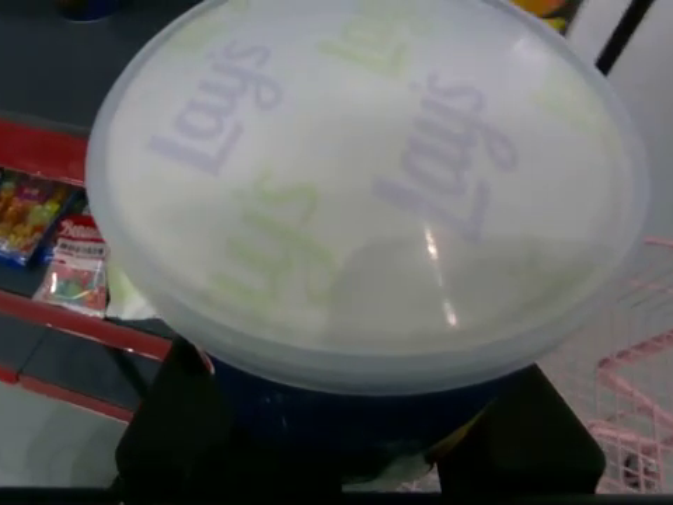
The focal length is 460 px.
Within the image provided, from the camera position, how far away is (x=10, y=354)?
105.5cm

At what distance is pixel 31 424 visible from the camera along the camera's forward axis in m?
1.05

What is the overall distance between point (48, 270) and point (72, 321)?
0.10 metres

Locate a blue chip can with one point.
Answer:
(366,183)

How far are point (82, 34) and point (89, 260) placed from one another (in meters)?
0.40

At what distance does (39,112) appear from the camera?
0.37m

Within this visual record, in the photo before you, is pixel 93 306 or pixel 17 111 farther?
pixel 93 306

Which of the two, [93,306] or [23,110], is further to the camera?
[93,306]

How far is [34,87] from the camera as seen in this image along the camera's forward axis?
387mm

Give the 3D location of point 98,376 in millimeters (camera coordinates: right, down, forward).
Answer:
(-564, 295, 1048)

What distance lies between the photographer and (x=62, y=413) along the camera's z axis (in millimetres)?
1072

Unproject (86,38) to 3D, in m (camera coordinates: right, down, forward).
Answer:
(-0.249, -0.213, 0.437)

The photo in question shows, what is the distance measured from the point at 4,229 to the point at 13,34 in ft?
1.45

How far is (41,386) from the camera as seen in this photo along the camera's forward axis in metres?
1.04

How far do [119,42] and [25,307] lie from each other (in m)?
0.52

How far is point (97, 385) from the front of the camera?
1039mm

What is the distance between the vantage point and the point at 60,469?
39.81 inches
